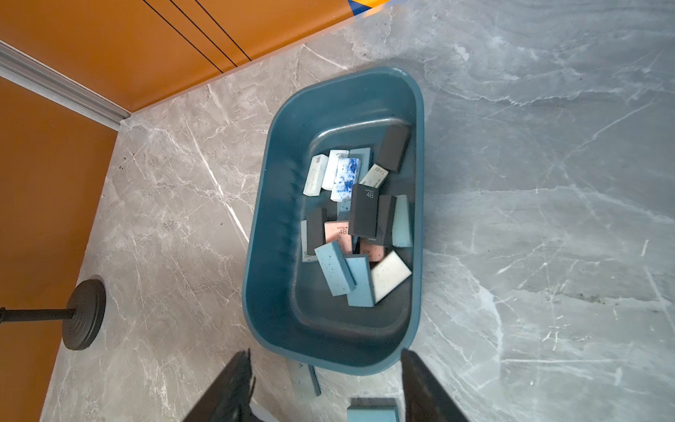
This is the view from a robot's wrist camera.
What's the camera depth reading for the dark teal storage box located at (269,243) in mm? Roughly is fine. Digits only.

285

What is the distance between the dark teal storage box located at (269,243) and pixel (467,378), measured point to point in mm? Roughly is fine. Digits only.

209

Pixel (310,228) — depth in mm? Roughly is fine. Digits only.

293

whats closer to the camera pixel (587,335) or pixel (436,406)

pixel (436,406)

